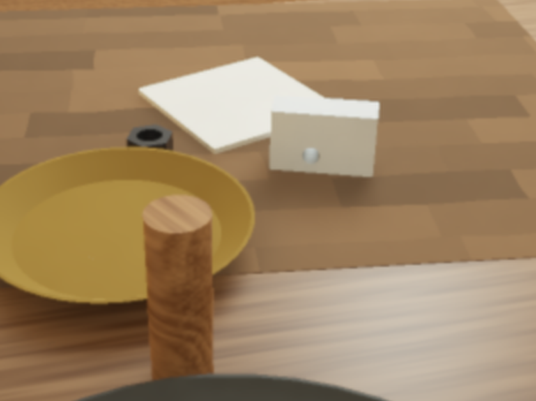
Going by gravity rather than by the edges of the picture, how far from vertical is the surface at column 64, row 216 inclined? Around 90°
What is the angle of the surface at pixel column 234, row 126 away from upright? Around 90°
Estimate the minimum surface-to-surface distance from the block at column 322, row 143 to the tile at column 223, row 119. Around 2 cm
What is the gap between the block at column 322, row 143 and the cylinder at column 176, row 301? Around 17 cm
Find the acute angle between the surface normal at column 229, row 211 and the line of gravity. Around 36°
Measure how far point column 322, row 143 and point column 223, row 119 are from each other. Around 9 cm
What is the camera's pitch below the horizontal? Around 33°
